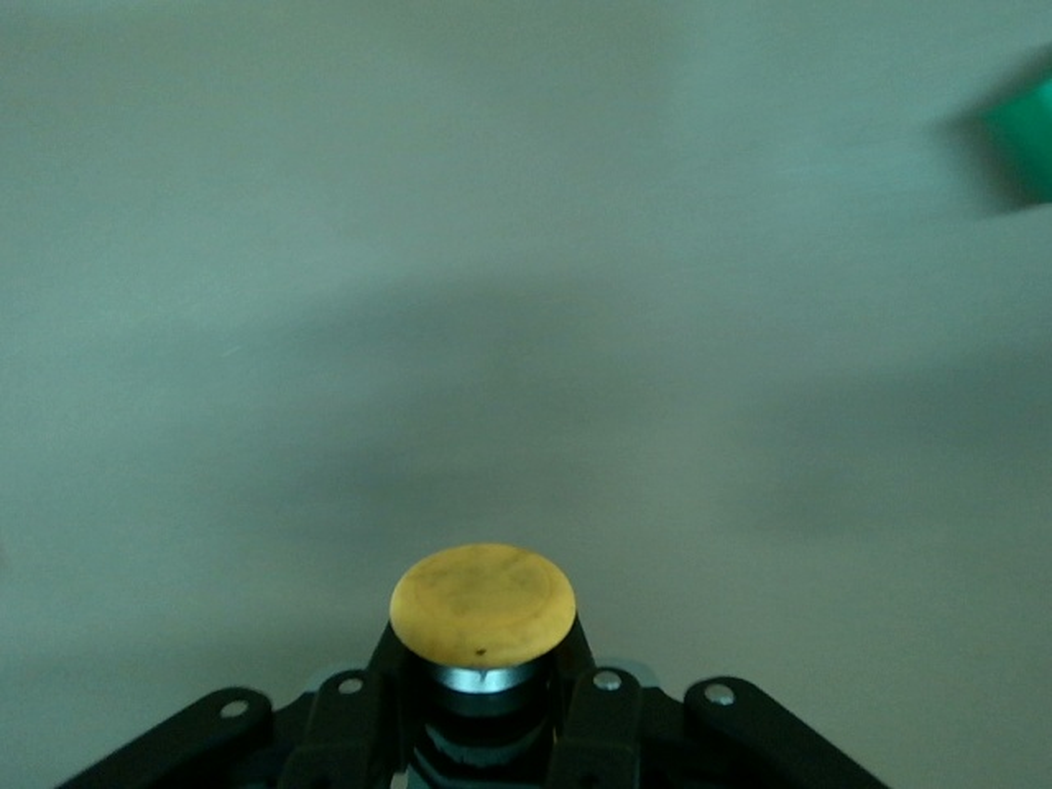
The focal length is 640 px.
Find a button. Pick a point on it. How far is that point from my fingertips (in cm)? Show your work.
Where the fingertips would meet: at (487, 628), depth ≈ 16.4 cm
Button: at (484, 605), depth ≈ 13.2 cm
Forward = object depth - fingertip depth = 13.2 - 16.4 = -3.2 cm
Right of the fingertips ≈ 0.1 cm
Down from the fingertips ≈ -1.6 cm
Total distance = sqrt(forward^2 + right^2 + down^2) = sqrt((-3.2)^2 + 0.1^2 + (-1.6)^2) = 3.6 cm
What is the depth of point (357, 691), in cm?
11.5
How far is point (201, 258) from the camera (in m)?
0.336
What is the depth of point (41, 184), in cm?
34.0
